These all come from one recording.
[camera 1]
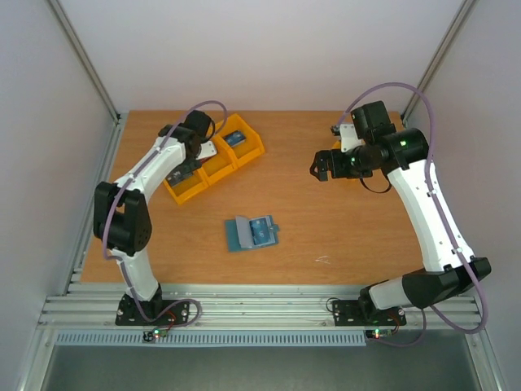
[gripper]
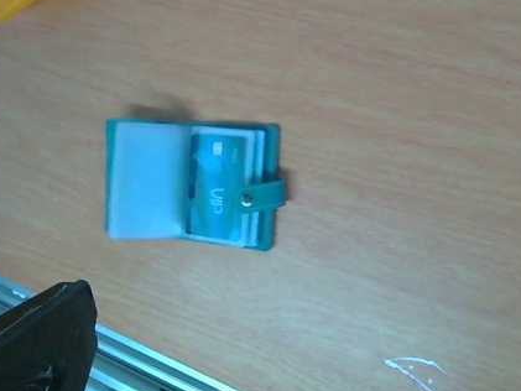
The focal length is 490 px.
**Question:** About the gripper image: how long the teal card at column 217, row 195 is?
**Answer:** 9.2 centimeters

